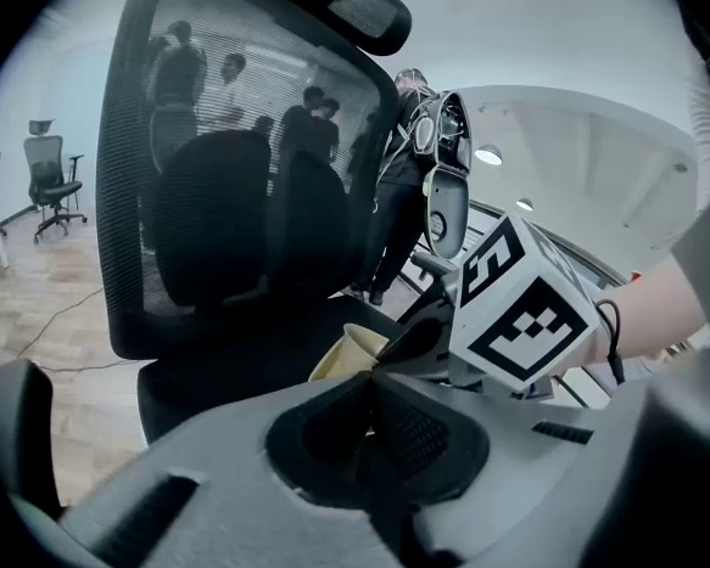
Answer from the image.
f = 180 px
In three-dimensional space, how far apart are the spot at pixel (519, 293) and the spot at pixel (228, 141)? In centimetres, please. approximately 32.7 centimetres
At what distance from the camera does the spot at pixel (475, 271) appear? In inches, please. approximately 4.1 inches
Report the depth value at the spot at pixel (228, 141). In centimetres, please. approximately 18.1 centimetres
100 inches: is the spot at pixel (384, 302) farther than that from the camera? no
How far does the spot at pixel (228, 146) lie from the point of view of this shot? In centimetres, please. approximately 18.4 centimetres
